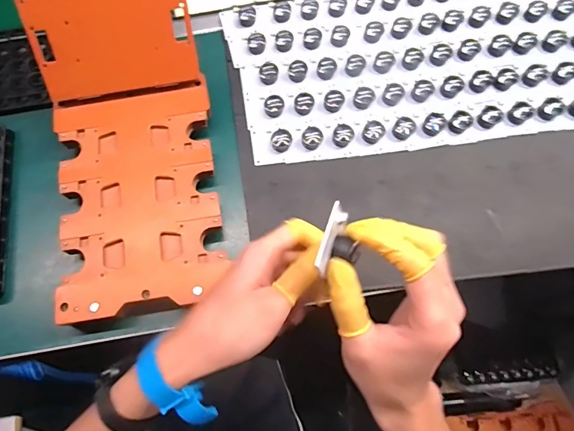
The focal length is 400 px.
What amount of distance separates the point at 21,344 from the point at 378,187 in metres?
0.410

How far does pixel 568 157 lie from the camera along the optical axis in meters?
0.479

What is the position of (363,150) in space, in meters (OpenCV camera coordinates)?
(0.080, -0.073, 0.457)

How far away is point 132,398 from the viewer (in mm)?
277

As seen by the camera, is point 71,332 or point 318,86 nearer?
point 71,332

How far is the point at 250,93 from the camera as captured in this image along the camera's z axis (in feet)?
1.530

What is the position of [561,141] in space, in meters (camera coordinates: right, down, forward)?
(0.292, -0.082, 0.482)

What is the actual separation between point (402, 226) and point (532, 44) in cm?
36.7

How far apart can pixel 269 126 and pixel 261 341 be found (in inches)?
10.24

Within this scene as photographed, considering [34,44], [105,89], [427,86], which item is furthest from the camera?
[427,86]

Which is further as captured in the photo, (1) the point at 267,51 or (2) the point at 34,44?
(1) the point at 267,51

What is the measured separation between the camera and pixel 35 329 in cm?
38.9

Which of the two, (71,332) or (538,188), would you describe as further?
(538,188)

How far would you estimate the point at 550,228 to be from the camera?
463mm

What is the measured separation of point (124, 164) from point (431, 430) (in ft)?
1.159

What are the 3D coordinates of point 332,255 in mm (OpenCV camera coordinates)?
(28, 26, 273)

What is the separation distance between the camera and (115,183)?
396mm

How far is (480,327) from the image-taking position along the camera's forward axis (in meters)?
0.917

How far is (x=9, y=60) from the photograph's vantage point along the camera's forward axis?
17.64 inches

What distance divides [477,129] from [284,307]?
330 mm

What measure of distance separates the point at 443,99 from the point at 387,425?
34.6 centimetres

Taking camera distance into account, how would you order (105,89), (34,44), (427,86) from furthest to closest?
(427,86) → (105,89) → (34,44)

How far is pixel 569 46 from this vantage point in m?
0.514
